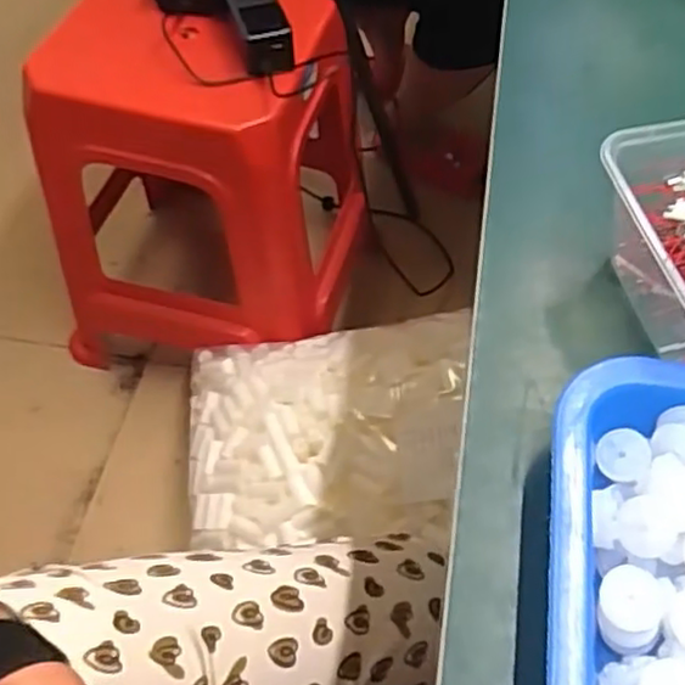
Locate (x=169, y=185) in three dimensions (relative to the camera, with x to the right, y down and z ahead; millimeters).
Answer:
(-291, -270, 1379)

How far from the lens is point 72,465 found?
1.148 meters

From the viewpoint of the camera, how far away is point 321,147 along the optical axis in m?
1.235

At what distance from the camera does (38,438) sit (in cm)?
117.2

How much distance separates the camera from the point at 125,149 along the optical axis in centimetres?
89.9

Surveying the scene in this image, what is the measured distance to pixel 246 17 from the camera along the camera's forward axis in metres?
0.895

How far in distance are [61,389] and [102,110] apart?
19.34 inches

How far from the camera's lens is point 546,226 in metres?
0.408

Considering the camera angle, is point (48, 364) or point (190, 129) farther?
point (48, 364)

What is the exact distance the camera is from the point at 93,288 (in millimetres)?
1090

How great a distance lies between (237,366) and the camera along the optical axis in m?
0.999

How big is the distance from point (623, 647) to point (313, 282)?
2.690 ft

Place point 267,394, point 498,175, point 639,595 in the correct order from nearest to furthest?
point 639,595 < point 498,175 < point 267,394

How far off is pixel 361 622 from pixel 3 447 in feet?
2.728

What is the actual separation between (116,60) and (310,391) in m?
0.430

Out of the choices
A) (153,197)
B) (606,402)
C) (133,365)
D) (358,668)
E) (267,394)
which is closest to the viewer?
(606,402)

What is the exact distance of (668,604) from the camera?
0.862 feet

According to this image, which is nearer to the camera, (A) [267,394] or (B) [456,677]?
(B) [456,677]

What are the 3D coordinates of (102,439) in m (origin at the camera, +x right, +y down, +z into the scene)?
(-0.335, 0.136, 1.163)

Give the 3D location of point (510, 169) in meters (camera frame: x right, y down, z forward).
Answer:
(0.091, -0.094, 0.420)

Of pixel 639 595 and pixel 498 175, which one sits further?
pixel 498 175

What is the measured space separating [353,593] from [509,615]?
0.238 m

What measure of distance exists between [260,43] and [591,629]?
0.768 m
